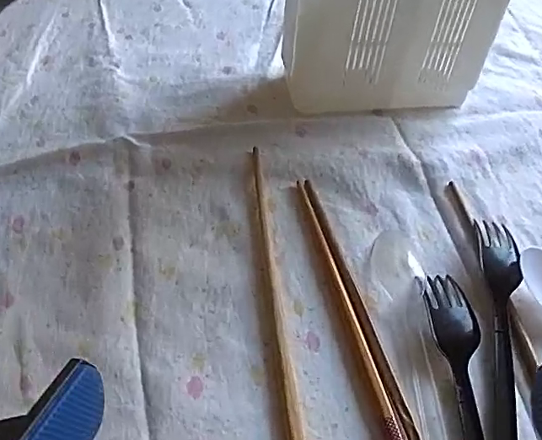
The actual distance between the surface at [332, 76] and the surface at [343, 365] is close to 18.3 cm.
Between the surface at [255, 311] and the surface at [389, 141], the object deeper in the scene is the surface at [389, 141].
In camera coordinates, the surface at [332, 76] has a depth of 32.4 cm.
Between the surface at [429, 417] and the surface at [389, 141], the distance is 18.2 cm.
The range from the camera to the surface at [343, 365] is 24.1 cm.
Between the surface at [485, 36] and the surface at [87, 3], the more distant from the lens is the surface at [87, 3].
